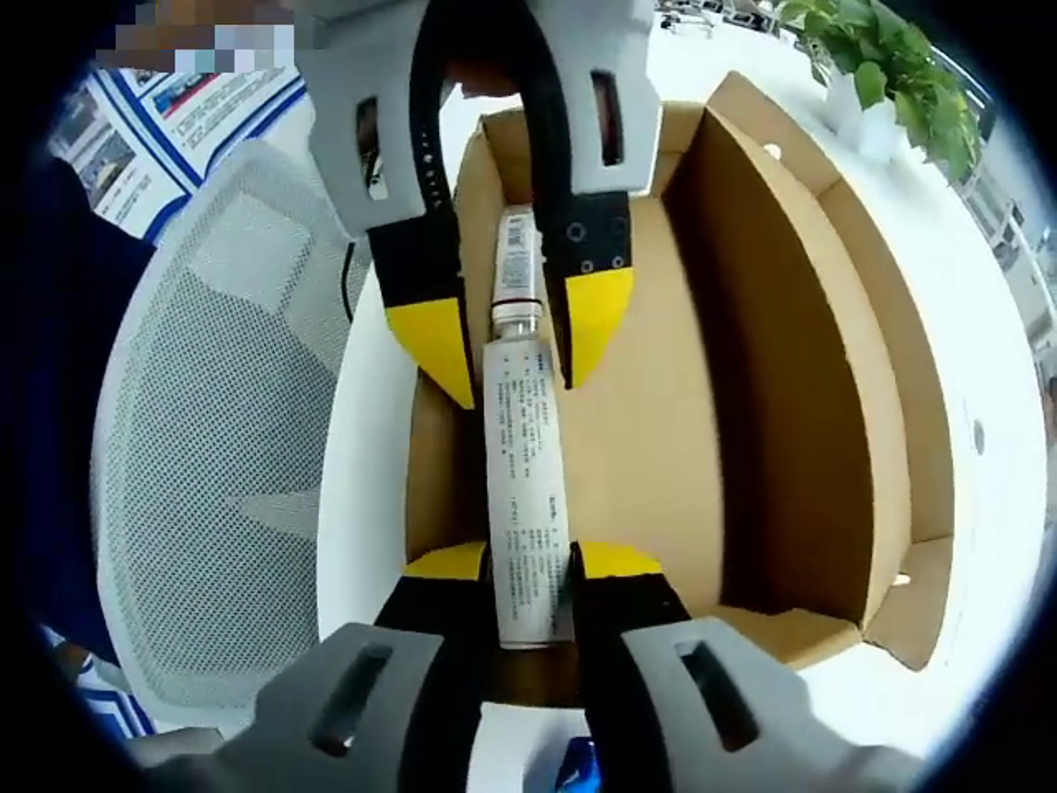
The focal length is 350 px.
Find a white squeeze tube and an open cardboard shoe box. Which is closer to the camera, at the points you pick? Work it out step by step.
White squeeze tube: pixel (526, 479), depth ~ 10.7 cm
Open cardboard shoe box: pixel (777, 364), depth ~ 13.3 cm
Compare the depths: 10.7 < 13.3
Answer: white squeeze tube
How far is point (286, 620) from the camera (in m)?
0.158
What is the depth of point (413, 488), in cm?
9.8
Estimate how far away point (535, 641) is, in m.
0.087
